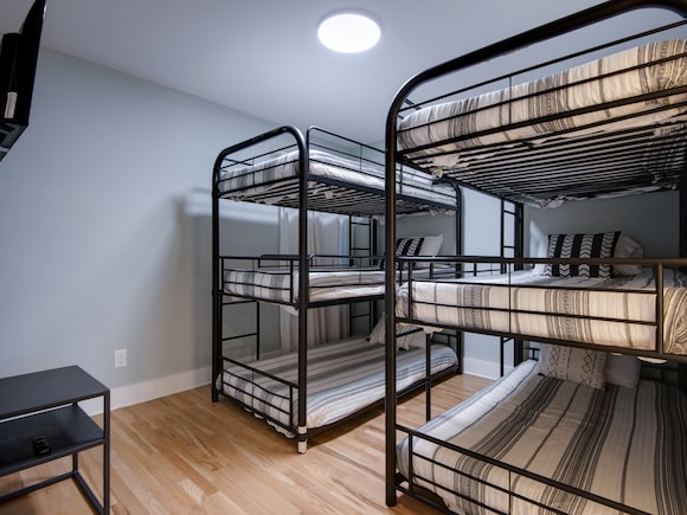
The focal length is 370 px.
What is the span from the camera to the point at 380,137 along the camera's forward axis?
3.67m

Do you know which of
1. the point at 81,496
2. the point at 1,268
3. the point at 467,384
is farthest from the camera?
the point at 467,384

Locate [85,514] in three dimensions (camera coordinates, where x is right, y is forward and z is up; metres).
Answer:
(-1.00, 1.39, -1.00)

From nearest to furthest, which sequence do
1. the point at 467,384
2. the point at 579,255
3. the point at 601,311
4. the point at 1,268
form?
the point at 601,311 → the point at 1,268 → the point at 579,255 → the point at 467,384

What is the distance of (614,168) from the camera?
5.59 feet

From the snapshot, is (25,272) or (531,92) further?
(25,272)

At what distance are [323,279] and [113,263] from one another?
54.5 inches

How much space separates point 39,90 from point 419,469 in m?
2.75

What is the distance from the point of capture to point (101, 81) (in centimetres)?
226

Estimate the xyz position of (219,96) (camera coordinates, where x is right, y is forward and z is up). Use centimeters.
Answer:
(-91, 268, 119)

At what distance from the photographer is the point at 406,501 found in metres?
1.52

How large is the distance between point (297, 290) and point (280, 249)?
52.1 inches

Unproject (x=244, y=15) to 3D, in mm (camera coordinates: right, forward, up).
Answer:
(-479, 1759, 1164)

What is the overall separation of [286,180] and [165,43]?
1.02 metres

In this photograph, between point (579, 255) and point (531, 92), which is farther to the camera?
point (579, 255)

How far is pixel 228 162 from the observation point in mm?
3022

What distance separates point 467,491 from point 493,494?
0.09 m

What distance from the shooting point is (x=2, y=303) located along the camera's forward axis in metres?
1.92

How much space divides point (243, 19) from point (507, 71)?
165 centimetres

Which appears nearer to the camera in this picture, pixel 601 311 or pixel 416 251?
pixel 601 311

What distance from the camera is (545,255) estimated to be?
262 cm

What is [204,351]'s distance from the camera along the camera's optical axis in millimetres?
2773

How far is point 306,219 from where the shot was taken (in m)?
1.92
